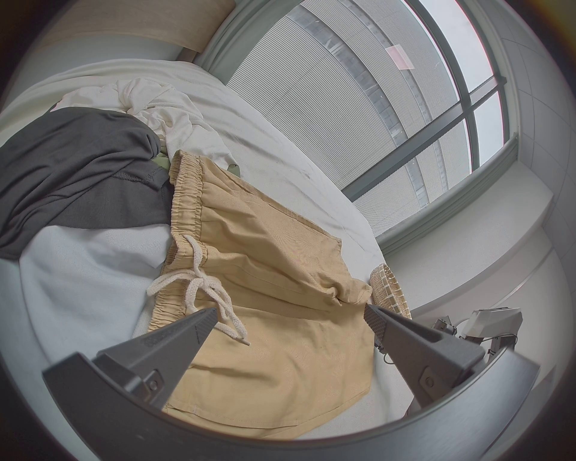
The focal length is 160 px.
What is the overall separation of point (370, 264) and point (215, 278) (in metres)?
0.73

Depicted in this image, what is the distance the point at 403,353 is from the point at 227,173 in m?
0.30

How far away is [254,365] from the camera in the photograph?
0.443 feet

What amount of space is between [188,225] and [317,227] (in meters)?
0.34

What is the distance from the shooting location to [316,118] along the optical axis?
3.222ft

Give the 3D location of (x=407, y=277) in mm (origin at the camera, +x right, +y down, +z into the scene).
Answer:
(1440, 567, 1552)

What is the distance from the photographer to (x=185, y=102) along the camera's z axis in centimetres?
19.8

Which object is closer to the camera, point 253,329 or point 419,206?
point 253,329

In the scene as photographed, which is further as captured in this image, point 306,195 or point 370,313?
point 306,195

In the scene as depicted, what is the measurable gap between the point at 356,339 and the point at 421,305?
1.80 meters

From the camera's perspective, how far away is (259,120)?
655 mm

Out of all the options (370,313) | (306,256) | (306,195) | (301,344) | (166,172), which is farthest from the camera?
(306,195)

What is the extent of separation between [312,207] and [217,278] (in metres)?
0.40

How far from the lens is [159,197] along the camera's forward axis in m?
0.14

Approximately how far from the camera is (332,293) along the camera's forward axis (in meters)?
0.23

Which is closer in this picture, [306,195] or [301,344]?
[301,344]

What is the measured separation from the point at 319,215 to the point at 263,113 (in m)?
0.94

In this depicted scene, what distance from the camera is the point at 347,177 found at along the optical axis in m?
1.36

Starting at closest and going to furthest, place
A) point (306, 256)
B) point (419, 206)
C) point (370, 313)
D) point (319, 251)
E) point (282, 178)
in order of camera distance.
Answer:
1. point (370, 313)
2. point (306, 256)
3. point (319, 251)
4. point (282, 178)
5. point (419, 206)

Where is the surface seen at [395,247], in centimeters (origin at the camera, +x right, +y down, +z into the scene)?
(133.0, 20.2, 169.2)

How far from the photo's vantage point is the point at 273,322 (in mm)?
187

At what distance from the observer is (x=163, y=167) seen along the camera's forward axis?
0.16 metres

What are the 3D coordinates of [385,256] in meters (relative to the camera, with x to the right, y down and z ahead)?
(1.264, 0.328, 1.807)
